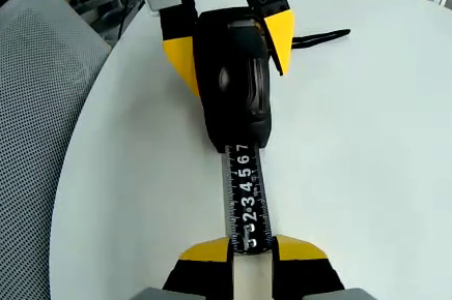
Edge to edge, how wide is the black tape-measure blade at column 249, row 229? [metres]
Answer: 0.023 metres
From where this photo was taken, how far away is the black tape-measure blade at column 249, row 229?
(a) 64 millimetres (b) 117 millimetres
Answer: b
